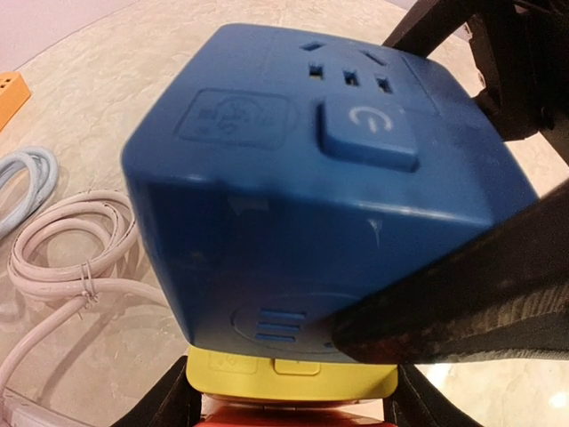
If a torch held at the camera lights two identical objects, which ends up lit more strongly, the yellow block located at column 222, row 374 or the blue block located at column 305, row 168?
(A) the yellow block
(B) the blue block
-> (B) the blue block
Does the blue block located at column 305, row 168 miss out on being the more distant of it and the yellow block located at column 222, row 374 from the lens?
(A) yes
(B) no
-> (A) yes
